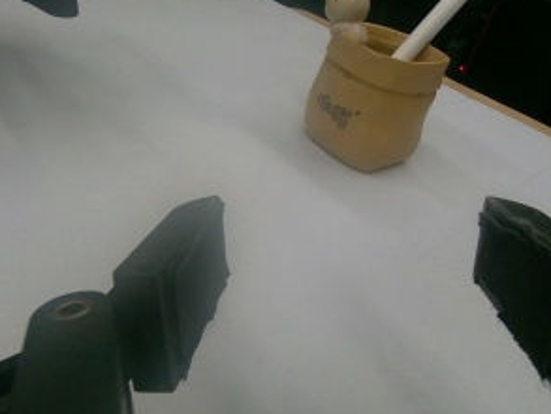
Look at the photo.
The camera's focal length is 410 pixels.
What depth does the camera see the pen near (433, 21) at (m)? 0.239 m
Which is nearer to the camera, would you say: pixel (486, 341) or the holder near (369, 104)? pixel (486, 341)
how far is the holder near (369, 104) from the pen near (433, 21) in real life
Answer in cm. 6.3 cm
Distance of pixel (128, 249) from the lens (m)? 0.188 m
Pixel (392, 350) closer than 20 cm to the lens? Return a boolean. true
